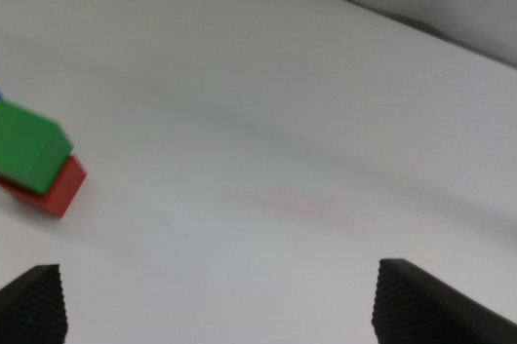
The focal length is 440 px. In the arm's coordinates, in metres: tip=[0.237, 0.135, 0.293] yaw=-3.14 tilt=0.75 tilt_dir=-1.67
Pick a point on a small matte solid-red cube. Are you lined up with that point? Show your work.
Small matte solid-red cube: at (53, 203)
Going straight down, the gripper lands at: (182, 342)
Offset right in the picture ≈ -0.118 m
Offset up in the picture ≈ 0.112 m
Picture right, in the arm's axes = (cos(yaw), sin(yaw)) = (cos(-3.14), sin(-3.14)) = (-1.000, -0.002)
Picture up, in the arm's axes = (-sin(yaw), cos(yaw)) = (0.002, -1.000)
Move = offset right × picture right + offset up × picture up = -0.118 × (-1.000, -0.002) + 0.112 × (0.002, -1.000) = (0.118, -0.112) m
New position = tip + move = (0.237, 0.135) + (0.118, -0.112) = (0.355, 0.023) m
Distance to move = √(0.118² + (-0.112)²) = 0.163 m
Lined up (within 0.02 m)? 0.163 ≥ 0.02, so no
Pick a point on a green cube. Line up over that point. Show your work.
Green cube: at (20, 145)
Going straight down, the gripper lands at: (182, 342)
Offset right in the picture ≈ -0.132 m
Offset up in the picture ≈ 0.136 m
Picture right, in the arm's axes = (cos(yaw), sin(yaw)) = (cos(-3.14), sin(-3.14)) = (-1.000, -0.002)
Picture up, in the arm's axes = (-sin(yaw), cos(yaw)) = (0.002, -1.000)
Move = offset right × picture right + offset up × picture up = -0.132 × (-1.000, -0.002) + 0.136 × (0.002, -1.000) = (0.132, -0.136) m
New position = tip + move = (0.237, 0.135) + (0.132, -0.136) = (0.369, -0.001) m
Distance to move = √(0.132² + (-0.136)²) = 0.190 m
Lined up before moving (within 0.02 m)? 0.190 ≥ 0.02, so no
